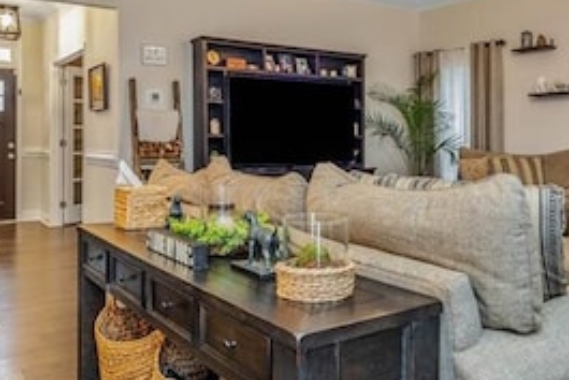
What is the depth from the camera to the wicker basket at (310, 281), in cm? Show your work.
Edges: (275, 284), (355, 282)
Real size across the view ≈ 17.7 cm
Size in pixels = √((355 - 275)² + (284 - 282)²) = 80 px
Focal length ≈ 590 px
Distance = focal length · real size / size in pixels = 590 · 17.7 / 80 = 130.5 cm
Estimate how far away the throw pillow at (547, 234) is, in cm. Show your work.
Edges: (543, 184), (563, 294)
Real size across the view ≈ 29.6 cm
Size in pixels = √((563 - 543)² + (294 - 184)²) = 112 px
Distance = focal length · real size / size in pixels = 590 · 29.6 / 112 = 155.9 cm
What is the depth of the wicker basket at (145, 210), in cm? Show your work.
Edges: (113, 208), (169, 208)
Real size across the view ≈ 20.9 cm
Size in pixels = 169 - 113 = 56 px
Distance = focal length · real size / size in pixels = 590 · 20.9 / 56 = 220.2 cm
